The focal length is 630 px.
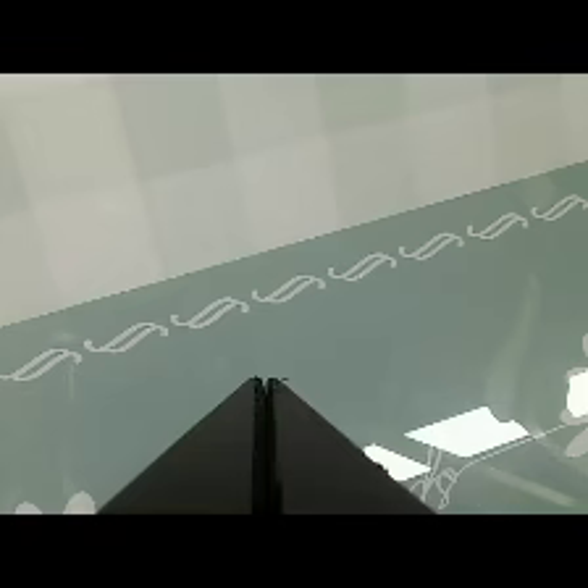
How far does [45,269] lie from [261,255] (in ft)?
0.281

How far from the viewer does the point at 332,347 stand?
285 millimetres

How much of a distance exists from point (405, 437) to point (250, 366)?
8.9cm

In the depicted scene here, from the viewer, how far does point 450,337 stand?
303 millimetres

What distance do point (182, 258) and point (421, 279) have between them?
0.366 feet

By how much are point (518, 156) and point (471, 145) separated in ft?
0.087

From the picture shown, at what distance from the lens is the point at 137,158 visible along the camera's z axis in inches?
9.51

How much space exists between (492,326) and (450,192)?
7.1 cm

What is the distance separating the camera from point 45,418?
0.825 feet

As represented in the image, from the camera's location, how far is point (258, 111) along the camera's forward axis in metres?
0.252

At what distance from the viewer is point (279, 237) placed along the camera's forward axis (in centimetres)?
26.6

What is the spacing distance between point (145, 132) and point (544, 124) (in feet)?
0.606

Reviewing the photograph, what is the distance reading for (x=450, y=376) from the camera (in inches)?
12.12

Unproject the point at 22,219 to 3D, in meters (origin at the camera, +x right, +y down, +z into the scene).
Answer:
(-0.093, -0.032, 0.234)

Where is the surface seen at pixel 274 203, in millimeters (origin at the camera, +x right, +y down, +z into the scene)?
(0, -42, 262)

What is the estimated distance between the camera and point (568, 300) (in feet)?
1.053

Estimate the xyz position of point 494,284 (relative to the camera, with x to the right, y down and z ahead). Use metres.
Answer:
(0.107, -0.009, 0.305)

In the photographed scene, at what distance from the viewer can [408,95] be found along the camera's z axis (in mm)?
270
